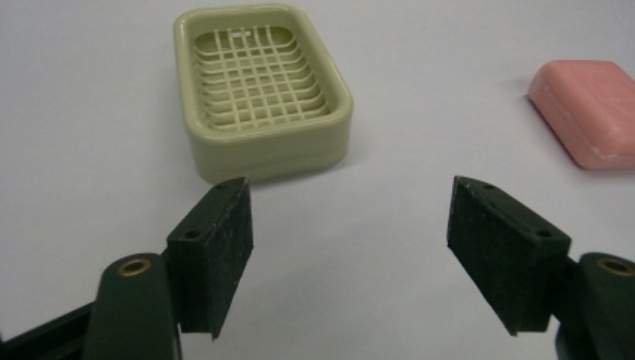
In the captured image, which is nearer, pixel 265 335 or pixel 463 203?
pixel 463 203

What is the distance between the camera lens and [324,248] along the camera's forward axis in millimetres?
152

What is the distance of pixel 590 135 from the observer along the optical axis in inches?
7.19

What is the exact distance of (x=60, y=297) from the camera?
130mm

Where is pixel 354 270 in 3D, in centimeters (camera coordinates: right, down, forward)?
(1.6, 4.1, 14.6)

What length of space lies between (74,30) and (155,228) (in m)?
0.192

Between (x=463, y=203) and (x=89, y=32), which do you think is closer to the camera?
(x=463, y=203)

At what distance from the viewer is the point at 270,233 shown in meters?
0.154

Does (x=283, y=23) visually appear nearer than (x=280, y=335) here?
No

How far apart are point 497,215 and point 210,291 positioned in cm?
6.8

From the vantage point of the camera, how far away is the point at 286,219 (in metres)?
0.159

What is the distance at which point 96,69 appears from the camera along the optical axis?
0.708 feet

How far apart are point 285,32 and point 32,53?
0.174 meters

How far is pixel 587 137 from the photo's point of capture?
0.184 m

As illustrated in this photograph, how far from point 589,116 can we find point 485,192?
6.04 inches

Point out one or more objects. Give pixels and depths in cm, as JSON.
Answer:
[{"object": "soap", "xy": [590, 113], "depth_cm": 18.6}, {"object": "dish", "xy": [261, 90], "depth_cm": 19.0}]

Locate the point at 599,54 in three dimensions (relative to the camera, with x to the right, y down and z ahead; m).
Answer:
(0.241, -0.107, 0.275)

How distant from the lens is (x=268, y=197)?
167 millimetres
